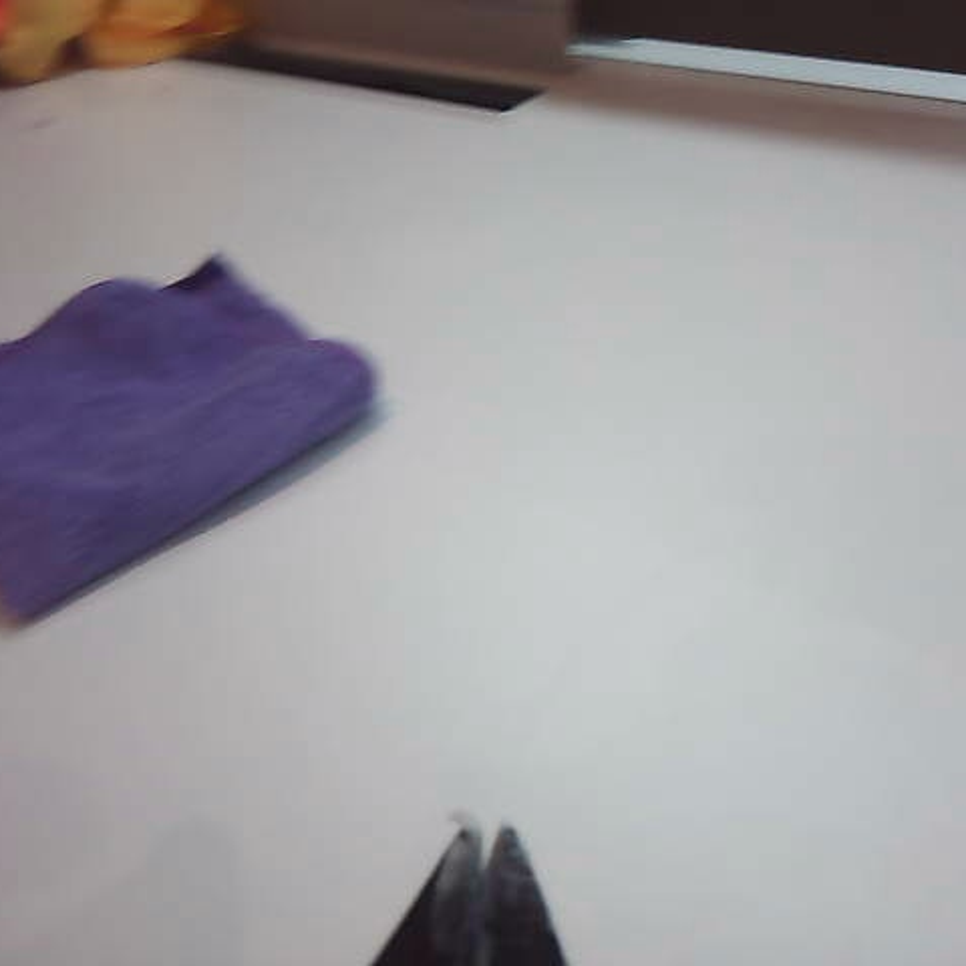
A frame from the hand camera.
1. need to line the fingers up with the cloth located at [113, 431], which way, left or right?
Left, as far as I can tell.
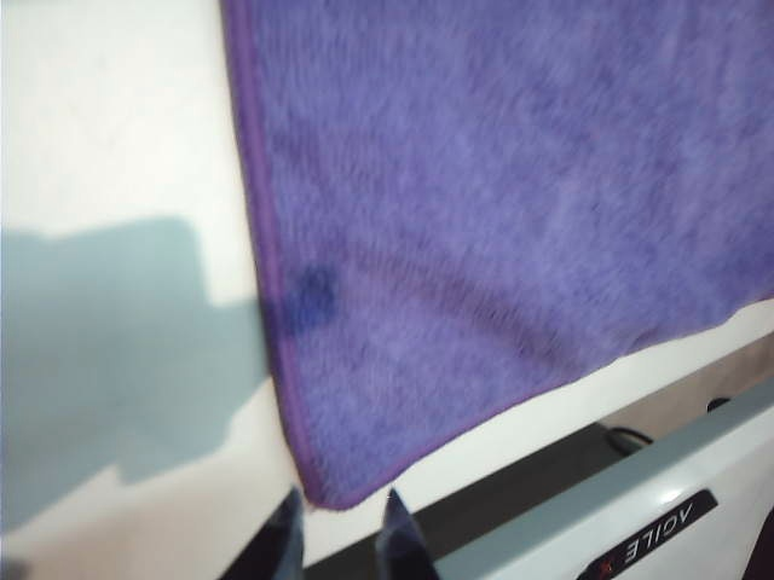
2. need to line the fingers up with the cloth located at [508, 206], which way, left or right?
Right, as far as I can tell.
